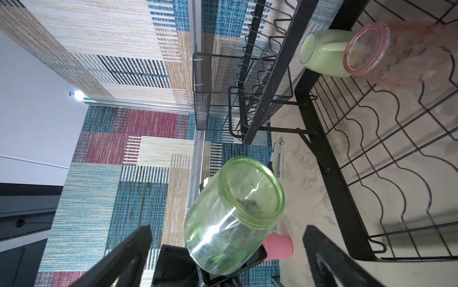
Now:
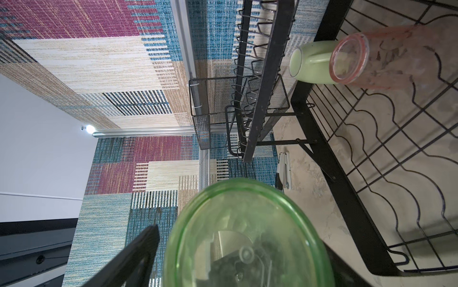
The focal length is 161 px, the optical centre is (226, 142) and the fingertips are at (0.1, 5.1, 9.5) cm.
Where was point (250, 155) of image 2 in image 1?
[251, 138]
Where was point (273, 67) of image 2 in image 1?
[293, 43]
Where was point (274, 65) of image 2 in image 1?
[294, 41]
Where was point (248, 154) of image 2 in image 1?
[249, 137]
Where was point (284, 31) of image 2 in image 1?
[312, 3]
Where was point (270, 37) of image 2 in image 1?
[296, 10]
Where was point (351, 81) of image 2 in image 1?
[364, 72]
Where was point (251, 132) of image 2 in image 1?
[256, 113]
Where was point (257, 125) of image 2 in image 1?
[264, 107]
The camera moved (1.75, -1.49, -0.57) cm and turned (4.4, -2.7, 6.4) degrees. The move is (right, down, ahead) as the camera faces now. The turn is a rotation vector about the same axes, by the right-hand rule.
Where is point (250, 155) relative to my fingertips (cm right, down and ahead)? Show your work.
Match in image 1: (251, 138)
Lens distortion: small
With the camera's turn undone = (251, 138) rotated by (-4.4, 2.7, -6.4) degrees = (259, 147)
Disparity in x = 259 − 250 = 9 px, too small to triangulate
Depth ≈ 32.6 cm
Right of the camera = (x − centre x) × depth ÷ focal length = (250 − 226) × 32.6 ÷ 161 = 4.9 cm
Down from the camera = (y − centre y) × depth ÷ focal length = (155 − 142) × 32.6 ÷ 161 = 2.6 cm
Offset = (right, down, depth) − fingertips = (4.9, 2.6, 32.6) − (0.1, 5.1, 9.5) = (4.8, -2.5, 23.1) cm
Between the fingers? no
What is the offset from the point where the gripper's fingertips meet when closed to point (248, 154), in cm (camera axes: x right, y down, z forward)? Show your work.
Match in image 1: (249, 137)
Lens distortion: small
With the camera's turn undone = (249, 137) rotated by (-4.4, 2.7, -6.4) degrees = (257, 146)
Disparity in x = 257 − 248 = 9 px, too small to triangulate
Depth ≈ 32.5 cm
Right of the camera ≈ 4.6 cm
Down from the camera ≈ 2.3 cm
Offset = (right, down, depth) − fingertips = (4.6, 2.3, 32.5) − (0.1, 5.1, 9.5) = (4.5, -2.8, 23.0) cm
Between the fingers? no
